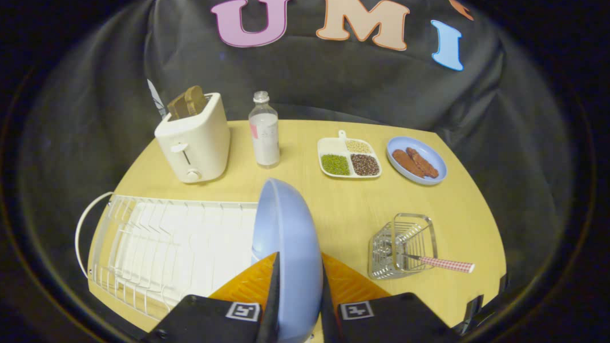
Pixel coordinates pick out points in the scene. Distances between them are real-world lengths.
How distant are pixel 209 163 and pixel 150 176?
23.5 cm

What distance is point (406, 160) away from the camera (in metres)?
0.495

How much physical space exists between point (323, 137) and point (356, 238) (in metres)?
0.379

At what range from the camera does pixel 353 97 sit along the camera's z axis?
716 millimetres

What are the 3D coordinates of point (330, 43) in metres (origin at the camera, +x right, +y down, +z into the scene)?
(0.096, -0.560, 0.540)

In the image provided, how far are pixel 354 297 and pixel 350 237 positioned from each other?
10.44 inches

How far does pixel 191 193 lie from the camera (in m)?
0.371

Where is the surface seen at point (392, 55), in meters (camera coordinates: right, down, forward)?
(0.343, -0.533, 0.535)

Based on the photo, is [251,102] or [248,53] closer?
[248,53]

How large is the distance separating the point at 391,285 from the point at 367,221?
0.155 metres

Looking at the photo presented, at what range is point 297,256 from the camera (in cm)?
8.8

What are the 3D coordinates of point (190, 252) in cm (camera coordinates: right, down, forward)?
(-20.4, 16.2, 25.6)

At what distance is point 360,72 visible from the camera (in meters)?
0.622

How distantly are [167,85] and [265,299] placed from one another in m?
0.939

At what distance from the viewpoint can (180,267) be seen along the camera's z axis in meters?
0.228

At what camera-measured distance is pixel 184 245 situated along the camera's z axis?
26.4 centimetres

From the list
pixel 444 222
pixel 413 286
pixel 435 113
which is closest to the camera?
pixel 413 286

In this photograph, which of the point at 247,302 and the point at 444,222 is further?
the point at 444,222

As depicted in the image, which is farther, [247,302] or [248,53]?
[248,53]

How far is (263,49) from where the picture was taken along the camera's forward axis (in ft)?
1.854

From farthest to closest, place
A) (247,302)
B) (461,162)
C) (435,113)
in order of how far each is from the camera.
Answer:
(461,162) > (435,113) > (247,302)

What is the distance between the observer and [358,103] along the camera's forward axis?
0.731 meters

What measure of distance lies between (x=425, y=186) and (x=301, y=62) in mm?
661
